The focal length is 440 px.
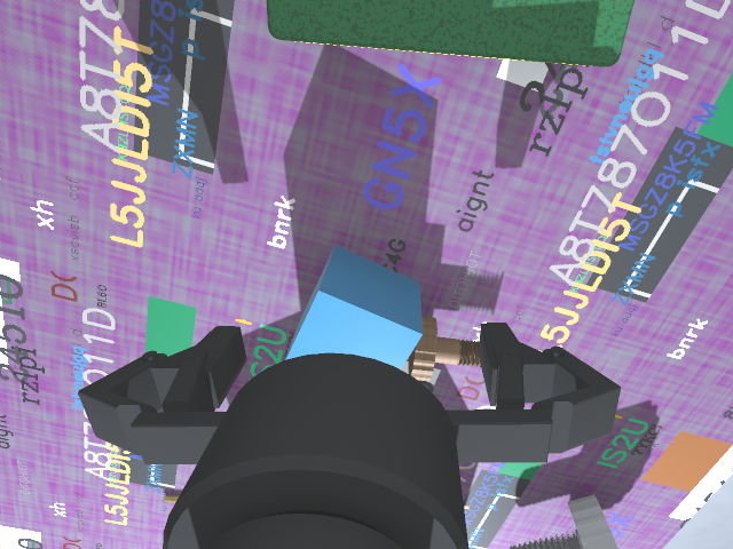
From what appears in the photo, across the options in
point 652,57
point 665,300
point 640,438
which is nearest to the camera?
point 652,57

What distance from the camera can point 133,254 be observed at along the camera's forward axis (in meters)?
0.206

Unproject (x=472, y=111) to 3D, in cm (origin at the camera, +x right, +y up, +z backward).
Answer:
(4.1, 6.3, -16.7)

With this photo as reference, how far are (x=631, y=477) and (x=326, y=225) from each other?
0.229 meters

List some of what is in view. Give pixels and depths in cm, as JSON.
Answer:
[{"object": "bolt", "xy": [440, 351], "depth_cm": 19.4}, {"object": "cube", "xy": [360, 312], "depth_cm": 16.2}]

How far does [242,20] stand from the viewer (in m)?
0.161

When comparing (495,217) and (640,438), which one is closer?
(495,217)

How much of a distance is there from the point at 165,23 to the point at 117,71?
1.04 inches

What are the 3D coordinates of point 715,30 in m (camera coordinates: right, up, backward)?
(0.124, 0.087, -0.147)

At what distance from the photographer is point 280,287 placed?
0.208 metres

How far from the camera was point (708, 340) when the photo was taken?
0.668 feet

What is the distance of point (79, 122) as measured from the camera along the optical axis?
0.182 m

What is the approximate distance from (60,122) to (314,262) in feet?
0.363

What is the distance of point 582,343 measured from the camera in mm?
210

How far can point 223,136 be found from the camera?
0.179 m

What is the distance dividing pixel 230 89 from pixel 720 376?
26.5 cm

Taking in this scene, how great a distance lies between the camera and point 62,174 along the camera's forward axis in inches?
7.56

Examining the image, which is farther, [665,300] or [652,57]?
[665,300]
